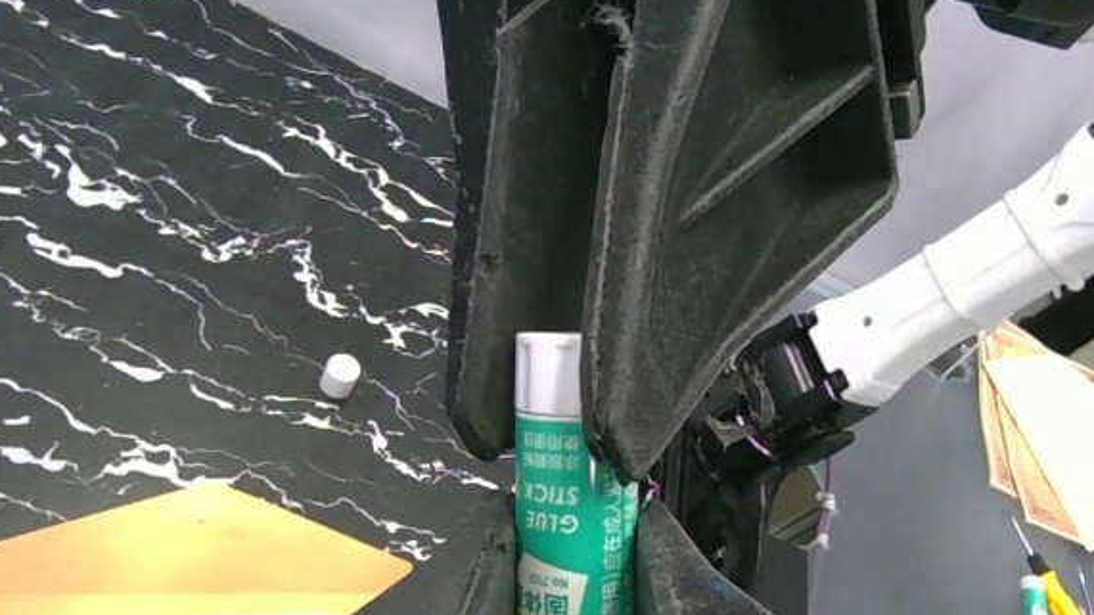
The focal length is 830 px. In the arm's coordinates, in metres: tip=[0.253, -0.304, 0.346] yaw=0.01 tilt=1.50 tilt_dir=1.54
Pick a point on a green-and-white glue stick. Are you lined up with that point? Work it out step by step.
Green-and-white glue stick: at (571, 502)
Where the gripper would land if lowered vertically: (575, 508)
Offset right in the picture ≈ -0.012 m
Offset up in the picture ≈ -0.014 m
Picture right, in the arm's axes = (cos(yaw), sin(yaw)) = (cos(0.01), sin(0.01)) = (1.000, 0.010)
Picture up, in the arm's axes = (-sin(yaw), cos(yaw)) = (-0.010, 1.000)
Move = offset right × picture right + offset up × picture up = -0.012 × (1.000, 0.010) + (-0.014) × (-0.010, 1.000) = (-0.012, -0.014) m
Target = tip + move = (0.253, -0.304) + (-0.012, -0.014) = (0.241, -0.318) m
Distance to move = √((-0.012)² + (-0.014)²) = 0.018 m
Lined up (within 0.02 m)? 0.018 < 0.02, so yes
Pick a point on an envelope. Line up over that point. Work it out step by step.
Envelope: at (194, 573)
Where the gripper would land if lowered vertically: (575, 508)
Offset right in the picture ≈ -0.054 m
Offset up in the picture ≈ 0.104 m, ignoring height (the point only appears below the landing spot because of the viewpoint)
Picture right, in the arm's axes = (cos(yaw), sin(yaw)) = (cos(0.01), sin(0.01)) = (1.000, 0.010)
Picture up, in the arm's axes = (-sin(yaw), cos(yaw)) = (-0.010, 1.000)
Move = offset right × picture right + offset up × picture up = -0.054 × (1.000, 0.010) + 0.104 × (-0.010, 1.000) = (-0.055, 0.103) m
Target = tip + move = (0.253, -0.304) + (-0.055, 0.103) = (0.198, -0.201) m
Distance to move = √((-0.055)² + 0.103²) = 0.117 m
Already lined up (within 0.02 m)? 0.117 ≥ 0.02, so no
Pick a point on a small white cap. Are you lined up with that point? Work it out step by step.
Small white cap: at (341, 372)
Where the gripper would land if lowered vertically: (575, 508)
Offset right in the picture ≈ -0.006 m
Offset up in the picture ≈ 0.239 m
Picture right, in the arm's axes = (cos(yaw), sin(yaw)) = (cos(0.01), sin(0.01)) = (1.000, 0.010)
Picture up, in the arm's axes = (-sin(yaw), cos(yaw)) = (-0.010, 1.000)
Move = offset right × picture right + offset up × picture up = -0.006 × (1.000, 0.010) + 0.239 × (-0.010, 1.000) = (-0.008, 0.239) m
Target = tip + move = (0.253, -0.304) + (-0.008, 0.239) = (0.245, -0.065) m
Distance to move = √((-0.008)² + 0.239²) = 0.239 m
Lined up (within 0.02 m)? 0.239 ≥ 0.02, so no
